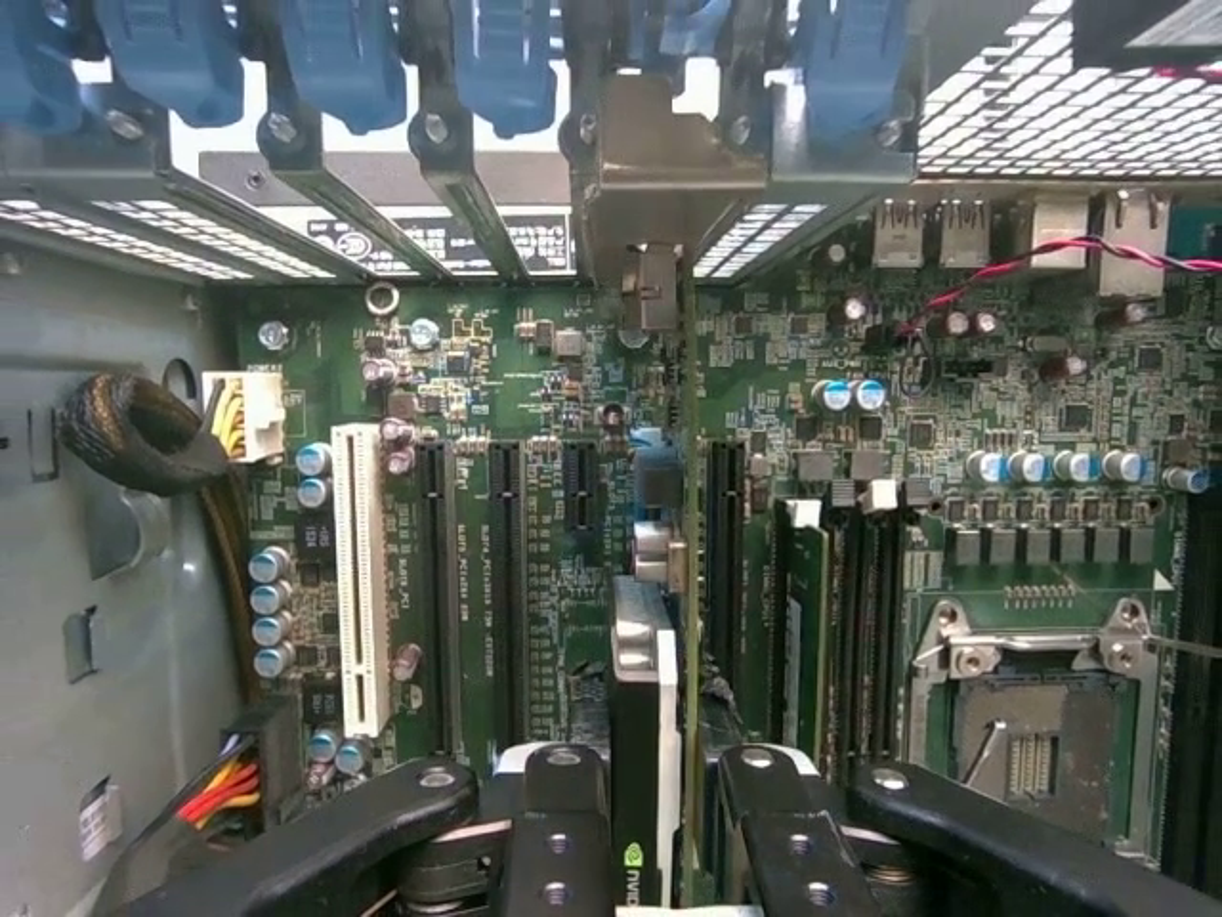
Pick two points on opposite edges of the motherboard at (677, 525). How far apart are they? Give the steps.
Actual span ~ 27.5 cm
Edge pixels: (250, 494), (1181, 562)
Span in the image = sqrt((1181 - 250)**2 + (562 - 494)**2) = 933 px
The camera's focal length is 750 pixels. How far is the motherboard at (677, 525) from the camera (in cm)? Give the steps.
Distance from the camera = focal length * actual span / span in the image = 750 * 27.5 / 933 = 22.1 cm
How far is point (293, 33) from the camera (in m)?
0.084
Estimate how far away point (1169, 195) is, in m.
0.183
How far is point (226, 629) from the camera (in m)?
0.215
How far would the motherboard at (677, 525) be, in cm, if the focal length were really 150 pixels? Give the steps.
Distance from the camera = focal length * actual span / span in the image = 150 * 27.5 / 933 = 4.4 cm
